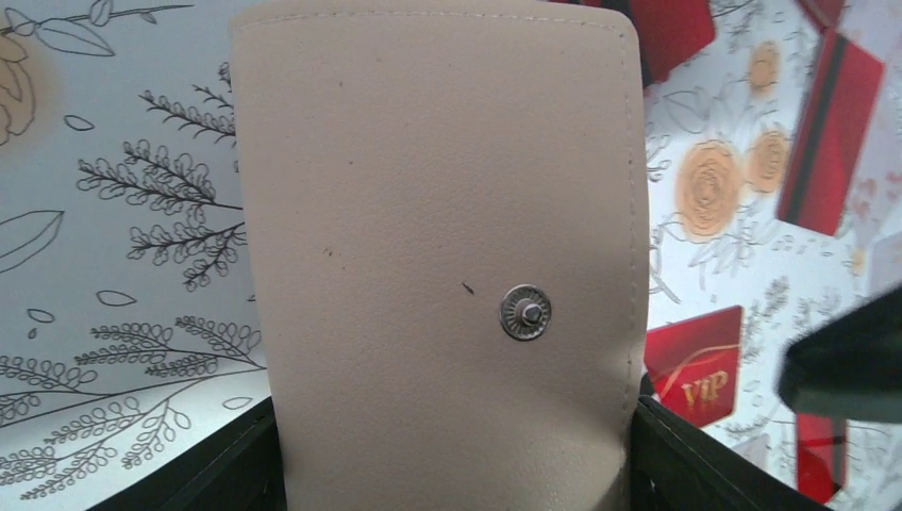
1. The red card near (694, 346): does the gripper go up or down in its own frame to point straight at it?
down
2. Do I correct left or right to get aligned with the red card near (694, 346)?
right
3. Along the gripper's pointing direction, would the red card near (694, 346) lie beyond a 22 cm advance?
no
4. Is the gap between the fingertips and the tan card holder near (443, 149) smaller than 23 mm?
no
